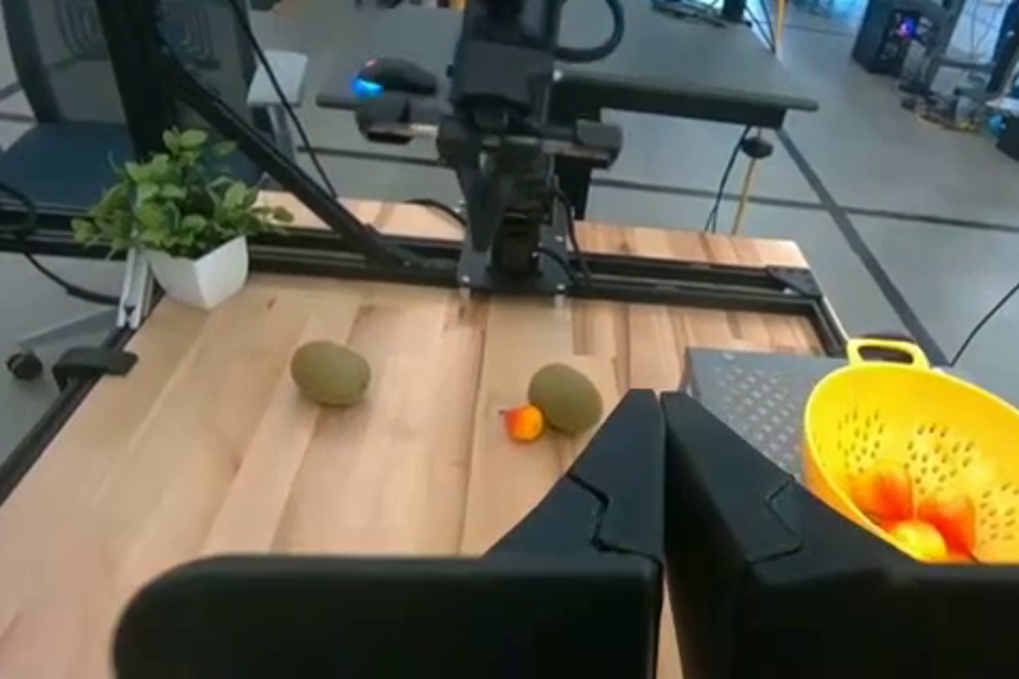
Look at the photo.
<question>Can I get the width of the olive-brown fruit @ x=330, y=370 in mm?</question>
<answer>69 mm</answer>
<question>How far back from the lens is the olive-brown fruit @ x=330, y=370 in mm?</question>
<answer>608 mm</answer>
